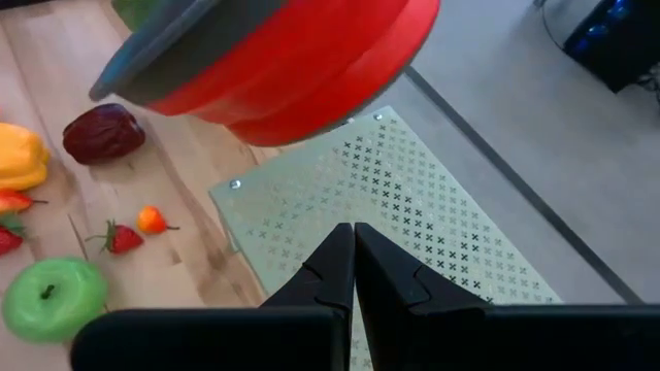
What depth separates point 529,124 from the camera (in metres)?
1.88

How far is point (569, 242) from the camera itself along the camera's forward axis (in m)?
1.53

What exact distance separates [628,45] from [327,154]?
2.51m

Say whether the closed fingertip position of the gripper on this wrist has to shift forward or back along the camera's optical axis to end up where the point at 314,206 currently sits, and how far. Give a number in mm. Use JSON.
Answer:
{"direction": "forward", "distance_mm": 196}

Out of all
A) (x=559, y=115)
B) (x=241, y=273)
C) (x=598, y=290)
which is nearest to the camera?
(x=241, y=273)

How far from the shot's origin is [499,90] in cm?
197.3

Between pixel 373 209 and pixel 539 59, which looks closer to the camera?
pixel 373 209

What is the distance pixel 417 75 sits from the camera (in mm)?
1918

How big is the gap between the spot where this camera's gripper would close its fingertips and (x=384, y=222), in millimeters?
203

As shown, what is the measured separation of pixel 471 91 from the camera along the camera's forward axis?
1.93 meters

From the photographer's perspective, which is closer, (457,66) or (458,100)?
(458,100)

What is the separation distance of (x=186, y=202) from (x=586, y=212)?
1885mm

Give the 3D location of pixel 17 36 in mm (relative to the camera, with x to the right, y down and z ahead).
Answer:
(-477, -225, 511)

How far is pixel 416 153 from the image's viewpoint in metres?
0.35

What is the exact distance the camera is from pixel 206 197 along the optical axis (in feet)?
1.43

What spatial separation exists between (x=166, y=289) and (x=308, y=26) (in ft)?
1.19

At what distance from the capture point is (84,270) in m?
0.32

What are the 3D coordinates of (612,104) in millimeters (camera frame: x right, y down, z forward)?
(1766, -493, 2072)

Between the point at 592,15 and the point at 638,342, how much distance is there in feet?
9.05

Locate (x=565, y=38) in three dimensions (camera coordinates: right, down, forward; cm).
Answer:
(160.9, -98.5, 225.6)

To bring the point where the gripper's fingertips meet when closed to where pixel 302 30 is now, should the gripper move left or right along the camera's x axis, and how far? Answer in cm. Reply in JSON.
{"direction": "left", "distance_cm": 1.9}

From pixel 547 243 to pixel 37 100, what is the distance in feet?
5.84

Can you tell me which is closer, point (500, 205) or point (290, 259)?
point (290, 259)

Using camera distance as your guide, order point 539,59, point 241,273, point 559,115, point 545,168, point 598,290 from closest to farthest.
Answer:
point 241,273 → point 598,290 → point 545,168 → point 559,115 → point 539,59

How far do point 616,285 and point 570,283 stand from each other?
22.7 centimetres

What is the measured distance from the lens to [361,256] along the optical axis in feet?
0.29

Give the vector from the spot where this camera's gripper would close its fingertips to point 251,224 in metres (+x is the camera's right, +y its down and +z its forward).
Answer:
(-0.077, 0.016, 0.178)
